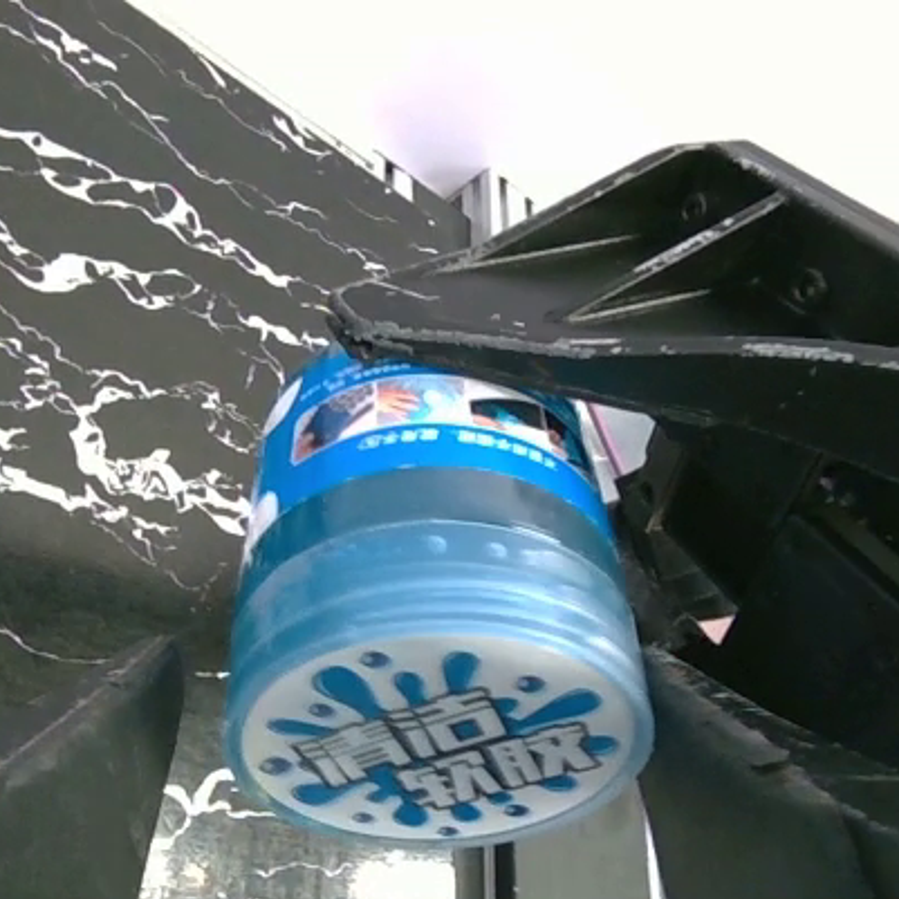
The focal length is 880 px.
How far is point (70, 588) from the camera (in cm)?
33.2
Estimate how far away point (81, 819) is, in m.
0.105
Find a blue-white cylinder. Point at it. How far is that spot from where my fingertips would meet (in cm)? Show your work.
Where the fingertips would meet: at (402, 659), depth ≈ 14.9 cm
Blue-white cylinder: at (438, 671), depth ≈ 11.7 cm
Forward = object depth − fingertip depth = 11.7 − 14.9 = -3.2 cm
Right of the fingertips ≈ 0.5 cm
Down from the fingertips ≈ -0.3 cm
Straight-line distance = √(forward² + right² + down²) = √((-3.2)² + 0.5² + (-0.3)²) = 3.3 cm
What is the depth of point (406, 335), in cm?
14.1
